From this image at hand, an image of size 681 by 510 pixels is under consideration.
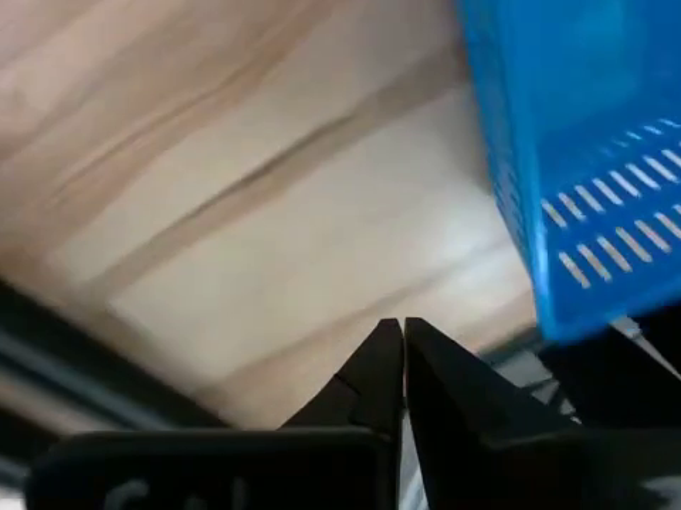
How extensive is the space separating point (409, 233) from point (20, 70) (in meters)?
0.128

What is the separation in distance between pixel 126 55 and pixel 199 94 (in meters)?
0.020

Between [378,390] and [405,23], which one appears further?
[405,23]

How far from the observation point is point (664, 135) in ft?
0.551

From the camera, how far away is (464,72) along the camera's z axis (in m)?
0.144

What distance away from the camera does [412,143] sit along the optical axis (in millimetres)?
153

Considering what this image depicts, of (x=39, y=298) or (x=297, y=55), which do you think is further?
(x=39, y=298)

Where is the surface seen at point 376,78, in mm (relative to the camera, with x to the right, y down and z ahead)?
(11, -53, 139)

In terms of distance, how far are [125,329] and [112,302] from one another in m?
0.014

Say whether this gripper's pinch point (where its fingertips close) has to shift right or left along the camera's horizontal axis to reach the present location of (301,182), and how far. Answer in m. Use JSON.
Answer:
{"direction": "left", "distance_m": 0.028}

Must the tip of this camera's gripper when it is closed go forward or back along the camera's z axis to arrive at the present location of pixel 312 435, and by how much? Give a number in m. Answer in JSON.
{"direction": "back", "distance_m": 0.074}

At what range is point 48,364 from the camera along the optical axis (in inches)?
6.54

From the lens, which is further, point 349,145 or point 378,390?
point 349,145

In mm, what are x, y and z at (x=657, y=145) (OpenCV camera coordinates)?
(120, -42, 168)

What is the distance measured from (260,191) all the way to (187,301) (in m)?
0.056

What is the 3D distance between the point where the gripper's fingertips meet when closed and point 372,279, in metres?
0.080

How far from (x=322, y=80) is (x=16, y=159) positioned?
0.091 meters

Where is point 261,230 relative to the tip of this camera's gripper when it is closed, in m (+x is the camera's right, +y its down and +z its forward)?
(-0.042, -0.029, 0.054)

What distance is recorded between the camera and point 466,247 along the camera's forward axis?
0.186 metres

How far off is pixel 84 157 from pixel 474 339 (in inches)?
7.04

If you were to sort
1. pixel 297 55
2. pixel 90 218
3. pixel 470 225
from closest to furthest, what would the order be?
1. pixel 297 55
2. pixel 90 218
3. pixel 470 225

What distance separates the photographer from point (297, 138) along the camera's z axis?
146 millimetres

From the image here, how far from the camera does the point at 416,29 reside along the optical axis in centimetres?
13.3

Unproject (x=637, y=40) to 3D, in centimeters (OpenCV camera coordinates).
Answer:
(9.7, -7.0, 14.6)

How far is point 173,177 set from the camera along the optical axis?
0.145 m

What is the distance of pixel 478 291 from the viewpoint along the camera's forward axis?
0.665 ft

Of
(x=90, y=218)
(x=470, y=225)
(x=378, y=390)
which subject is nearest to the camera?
(x=378, y=390)
